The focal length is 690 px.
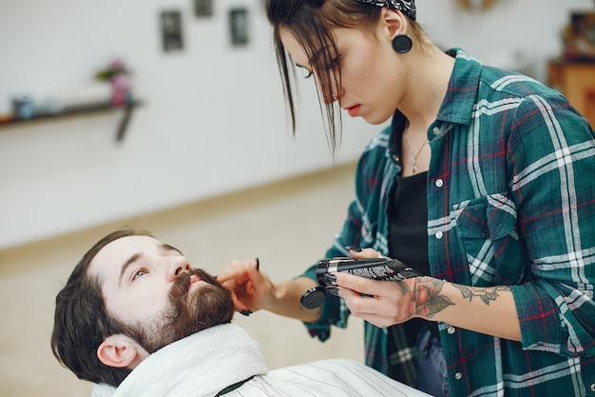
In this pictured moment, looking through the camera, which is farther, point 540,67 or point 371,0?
point 540,67

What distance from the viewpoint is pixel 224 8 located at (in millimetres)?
5531

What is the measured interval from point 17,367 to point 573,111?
9.77 ft

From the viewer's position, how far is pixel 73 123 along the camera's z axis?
4938mm

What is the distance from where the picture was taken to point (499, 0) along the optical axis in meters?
7.03

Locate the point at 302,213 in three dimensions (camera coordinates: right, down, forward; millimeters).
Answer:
(40, 117, 5355)

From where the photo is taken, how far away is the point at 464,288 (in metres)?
1.35

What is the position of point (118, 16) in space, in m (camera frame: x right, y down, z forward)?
(-1.28, -1.30, 4.97)

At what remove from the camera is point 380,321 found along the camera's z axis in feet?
4.34

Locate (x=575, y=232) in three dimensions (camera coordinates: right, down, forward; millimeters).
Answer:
(520, 64, 1298)

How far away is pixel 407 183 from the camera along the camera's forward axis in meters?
1.58

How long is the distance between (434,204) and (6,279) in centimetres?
374

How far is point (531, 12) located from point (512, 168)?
6.44 m

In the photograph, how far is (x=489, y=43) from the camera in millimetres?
7152

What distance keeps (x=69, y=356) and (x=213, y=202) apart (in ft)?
13.7

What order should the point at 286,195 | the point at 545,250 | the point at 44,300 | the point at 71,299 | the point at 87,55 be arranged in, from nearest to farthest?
the point at 545,250
the point at 71,299
the point at 44,300
the point at 87,55
the point at 286,195

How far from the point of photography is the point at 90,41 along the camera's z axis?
16.0 feet

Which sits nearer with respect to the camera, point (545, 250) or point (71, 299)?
point (545, 250)

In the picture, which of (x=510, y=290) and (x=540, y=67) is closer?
(x=510, y=290)

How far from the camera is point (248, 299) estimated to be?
1695mm

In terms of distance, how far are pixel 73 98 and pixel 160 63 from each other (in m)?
0.77

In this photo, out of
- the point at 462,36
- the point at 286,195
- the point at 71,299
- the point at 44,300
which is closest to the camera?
the point at 71,299

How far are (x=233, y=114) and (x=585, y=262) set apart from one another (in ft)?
15.1
